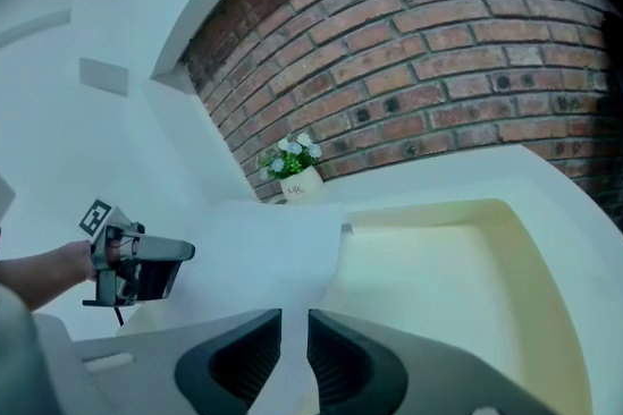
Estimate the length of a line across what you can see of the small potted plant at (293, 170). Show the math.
True span ≈ 15.9 cm
Opposite edges: (281, 186), (317, 144)
Apparent span = sqrt((317 - 281)^2 + (186 - 144)^2) = 55 px
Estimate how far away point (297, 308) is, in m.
0.195
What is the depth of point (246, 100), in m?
0.479
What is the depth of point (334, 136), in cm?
44.7
